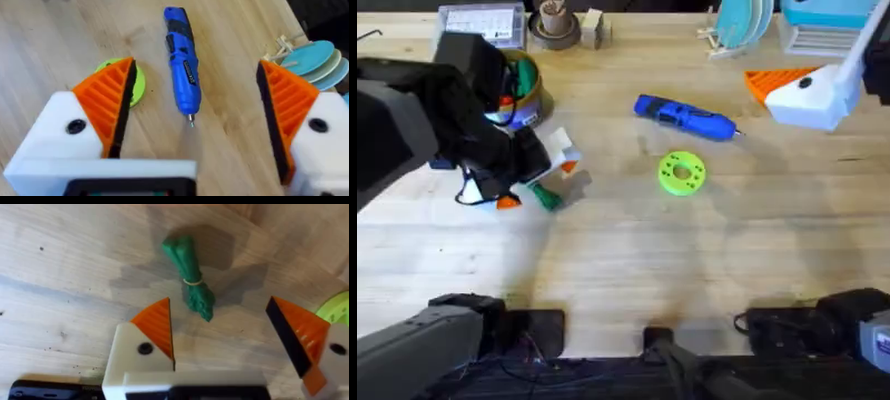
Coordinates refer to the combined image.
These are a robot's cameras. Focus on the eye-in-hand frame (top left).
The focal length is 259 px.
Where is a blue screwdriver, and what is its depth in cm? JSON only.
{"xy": [180, 57], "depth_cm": 46.7}
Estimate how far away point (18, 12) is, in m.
0.43
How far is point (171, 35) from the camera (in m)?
0.48
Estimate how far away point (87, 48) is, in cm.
45.4
